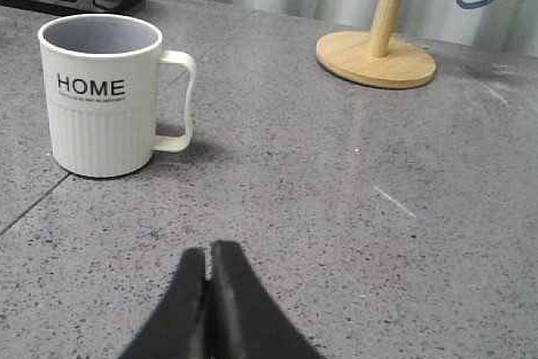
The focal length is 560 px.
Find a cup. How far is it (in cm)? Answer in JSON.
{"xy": [102, 59], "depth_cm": 34.9}
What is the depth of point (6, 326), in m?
0.29
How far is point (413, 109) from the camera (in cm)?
53.4
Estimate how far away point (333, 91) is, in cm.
55.7
